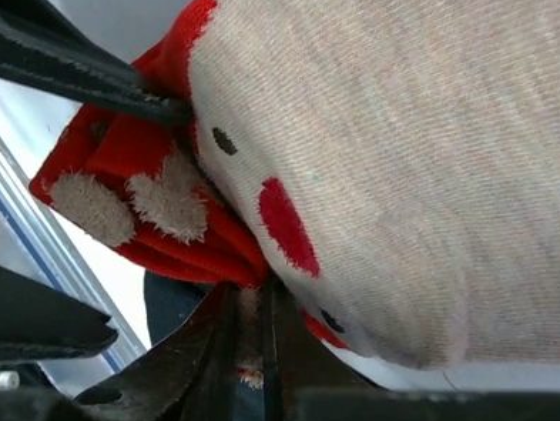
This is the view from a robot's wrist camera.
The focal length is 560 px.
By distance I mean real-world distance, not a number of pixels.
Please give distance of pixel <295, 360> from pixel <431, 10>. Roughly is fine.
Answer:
5cm.
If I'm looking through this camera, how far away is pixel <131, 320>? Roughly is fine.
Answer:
29cm.
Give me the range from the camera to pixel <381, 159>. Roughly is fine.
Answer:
9cm.
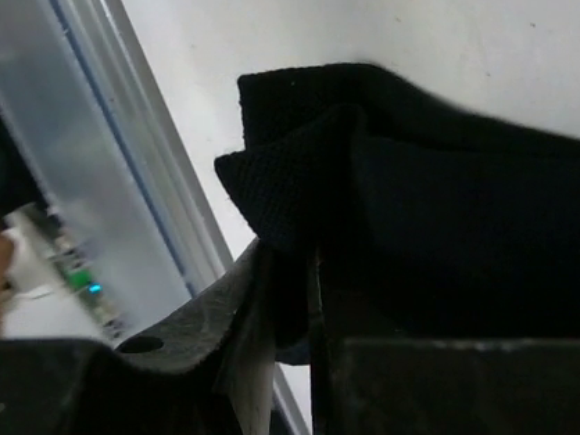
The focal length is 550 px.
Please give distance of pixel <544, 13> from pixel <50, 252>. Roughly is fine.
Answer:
94cm.
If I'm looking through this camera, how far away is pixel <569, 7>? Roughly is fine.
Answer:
8cm.
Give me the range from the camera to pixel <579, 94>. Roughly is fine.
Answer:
9cm.
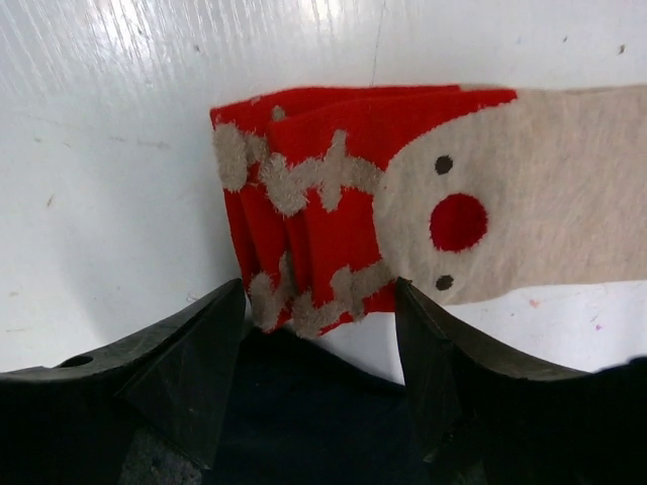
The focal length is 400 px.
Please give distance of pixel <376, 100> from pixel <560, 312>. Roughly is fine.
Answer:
13cm.
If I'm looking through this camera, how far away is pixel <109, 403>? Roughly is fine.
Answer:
6cm.
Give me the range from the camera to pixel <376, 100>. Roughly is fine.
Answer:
12cm.
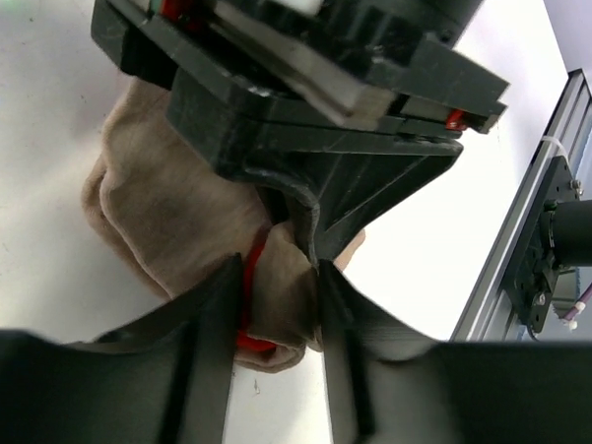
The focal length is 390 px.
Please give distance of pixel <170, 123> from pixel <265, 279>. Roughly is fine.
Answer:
8cm.
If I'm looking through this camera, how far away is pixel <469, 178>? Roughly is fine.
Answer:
31cm.
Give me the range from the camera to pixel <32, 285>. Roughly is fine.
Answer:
12cm.
